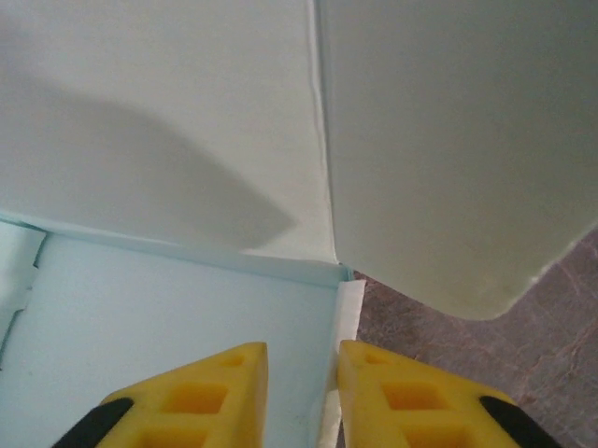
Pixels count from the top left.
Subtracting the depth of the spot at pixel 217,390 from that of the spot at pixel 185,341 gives 7.1cm.
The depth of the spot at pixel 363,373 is 7.3cm.
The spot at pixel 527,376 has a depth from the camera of 12.1cm.
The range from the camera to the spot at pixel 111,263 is 15.5cm.
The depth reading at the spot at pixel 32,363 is 15.1cm.
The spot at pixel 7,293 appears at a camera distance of 14.9cm.
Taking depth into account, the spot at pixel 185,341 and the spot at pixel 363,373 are 9.2cm apart.
